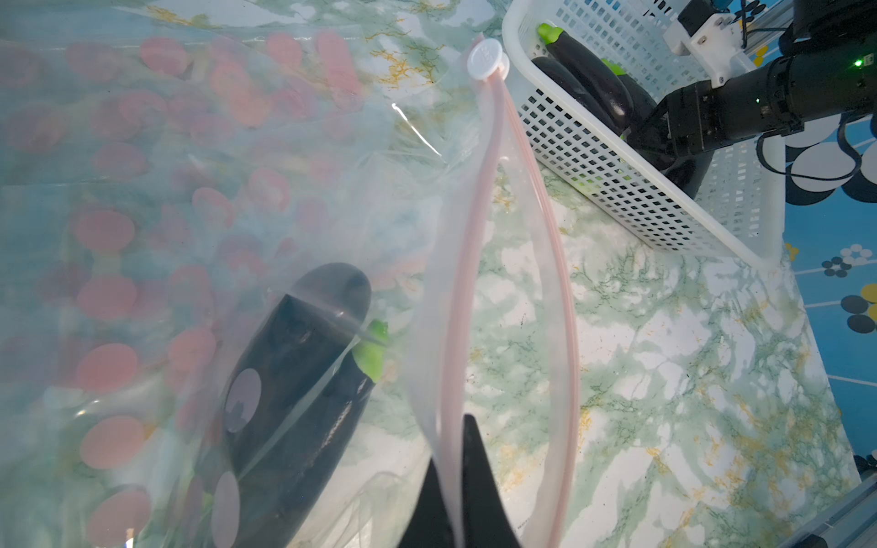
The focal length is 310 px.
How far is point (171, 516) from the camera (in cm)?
18.7
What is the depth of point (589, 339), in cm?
33.5
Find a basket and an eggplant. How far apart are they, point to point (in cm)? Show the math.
Basket: at (735, 179), depth ~ 38.0 cm
Eggplant: at (583, 63), depth ~ 36.6 cm
Gap across the image ~ 23.3 cm
Depth gap = 38.0 - 36.6 = 1.4 cm
Distance = sqrt(gap across the image**2 + depth gap**2) = sqrt(23.3**2 + 1.4**2) = 23.3 cm
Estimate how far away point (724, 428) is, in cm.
38.0
